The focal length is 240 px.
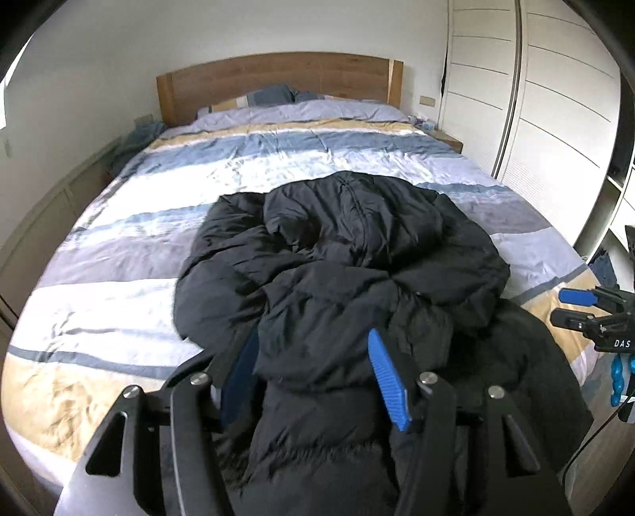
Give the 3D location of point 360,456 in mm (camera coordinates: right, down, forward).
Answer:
(37, 149, 147)

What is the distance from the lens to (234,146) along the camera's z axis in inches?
34.36

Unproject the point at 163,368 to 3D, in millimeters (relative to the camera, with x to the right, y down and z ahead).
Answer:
(-194, 129, 248)

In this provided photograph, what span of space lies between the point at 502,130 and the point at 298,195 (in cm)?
174.0

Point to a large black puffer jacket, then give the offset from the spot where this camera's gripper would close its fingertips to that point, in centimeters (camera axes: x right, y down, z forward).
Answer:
(349, 254), offset (3.9, -4.9, 13.4)

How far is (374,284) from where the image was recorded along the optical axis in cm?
24.0

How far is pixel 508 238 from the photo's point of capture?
1.481 ft

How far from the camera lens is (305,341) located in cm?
21.6

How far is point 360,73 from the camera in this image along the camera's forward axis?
1358 mm

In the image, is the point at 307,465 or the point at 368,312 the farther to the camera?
the point at 368,312

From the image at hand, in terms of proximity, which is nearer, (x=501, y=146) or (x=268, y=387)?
(x=268, y=387)

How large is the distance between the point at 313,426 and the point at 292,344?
0.078 m

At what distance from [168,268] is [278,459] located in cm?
36.3

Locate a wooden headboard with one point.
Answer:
(278, 69)

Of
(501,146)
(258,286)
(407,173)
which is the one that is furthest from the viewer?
(501,146)

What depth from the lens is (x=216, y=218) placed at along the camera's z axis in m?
0.360

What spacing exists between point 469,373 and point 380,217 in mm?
203

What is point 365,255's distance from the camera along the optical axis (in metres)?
0.260

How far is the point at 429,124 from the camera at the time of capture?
1632 millimetres
